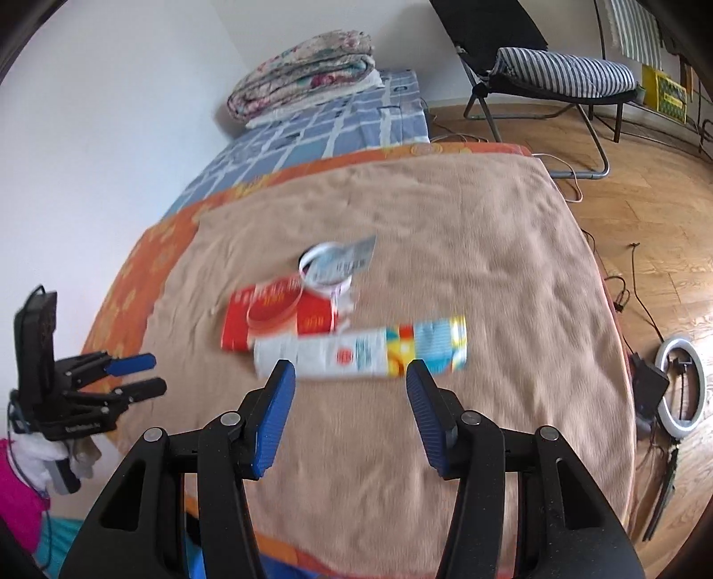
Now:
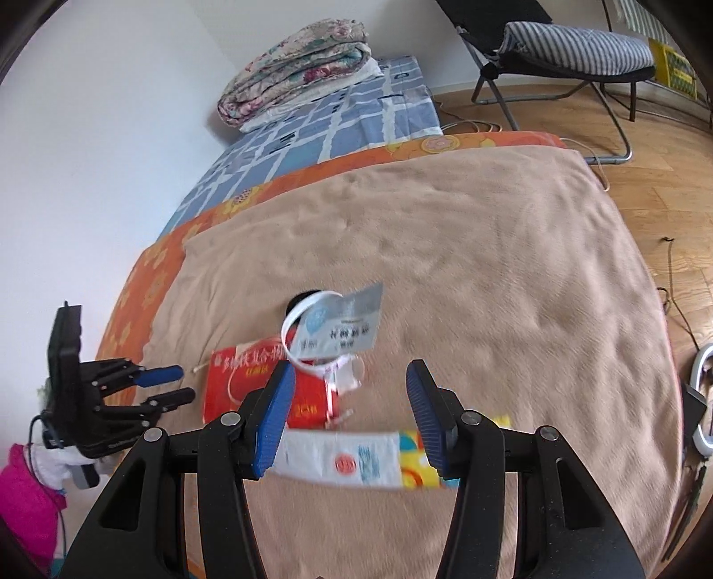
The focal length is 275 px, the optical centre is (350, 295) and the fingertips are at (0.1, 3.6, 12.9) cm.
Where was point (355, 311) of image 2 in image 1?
[355, 253]
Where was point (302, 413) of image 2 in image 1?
[311, 324]
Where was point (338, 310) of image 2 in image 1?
[342, 252]
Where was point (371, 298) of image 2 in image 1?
[366, 246]
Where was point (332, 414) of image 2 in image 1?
[334, 325]
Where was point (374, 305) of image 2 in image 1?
[369, 250]
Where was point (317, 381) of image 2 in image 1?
[324, 302]
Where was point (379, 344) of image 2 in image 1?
[370, 280]
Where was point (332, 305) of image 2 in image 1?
[337, 250]
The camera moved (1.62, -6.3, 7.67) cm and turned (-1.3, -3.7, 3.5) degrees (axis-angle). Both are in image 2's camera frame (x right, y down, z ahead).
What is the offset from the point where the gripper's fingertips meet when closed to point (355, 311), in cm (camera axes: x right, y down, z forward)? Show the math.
Same point in image 1: (355, 253)
Lens distortion: small
With the camera's turn undone = (355, 253) rotated by (1.3, 3.7, -3.5) degrees = (370, 246)
Shift in y = 246 - 311 = -65 px
Pixels from centre = 246 - 295 = -49 px
Depth = (focal length · move down - pixels from centre · move ahead) / shift = (275 · (-6.3) - (-49) · 7.67) / (-65) = (-1732.5 - (-375.83)) / (-65) = -1356.67 / (-65) = 20.9 cm
Right of the camera = (x - centre x) · depth / focal length = (355 - 350) · 20.9 / 275 = 0.4 cm
Down from the camera = (y - centre y) · depth / focal length = (311 - 295) · 20.9 / 275 = 1.2 cm
Offset = (right, down, depth) - fingertips = (0.4, 1.2, 20.9) - (0.1, 3.6, 12.9) = (0.3, -2.4, 8.0) cm
Would closing now pinch that exact spot? no
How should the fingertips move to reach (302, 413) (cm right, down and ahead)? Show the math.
Same point in image 1: (311, 324)
Lens distortion: too large to triangulate
Depth ≈ 18.6 cm
Right of the camera ≈ -3.5 cm
Down from the camera ≈ 8.7 cm
Offset = (right, down, depth) - fingertips = (-3.5, 8.7, 18.6) - (0.1, 3.6, 12.9) = (-3.6, 5.1, 5.7) cm
Would closing now pinch that exact spot? no
